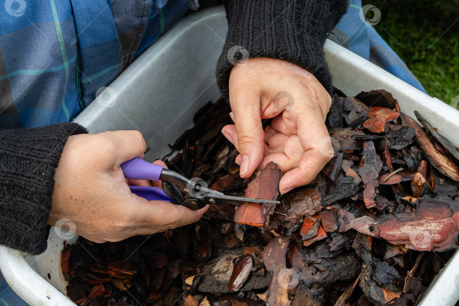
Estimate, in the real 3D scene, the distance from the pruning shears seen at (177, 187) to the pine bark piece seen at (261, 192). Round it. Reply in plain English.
Around 8 cm, point to point.
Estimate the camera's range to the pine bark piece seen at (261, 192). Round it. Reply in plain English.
43 cm.
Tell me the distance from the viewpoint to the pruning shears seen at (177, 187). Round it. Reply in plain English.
The camera is 46 cm from the pruning shears seen at (177, 187).
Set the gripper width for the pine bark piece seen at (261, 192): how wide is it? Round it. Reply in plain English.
I'd estimate 3 cm.
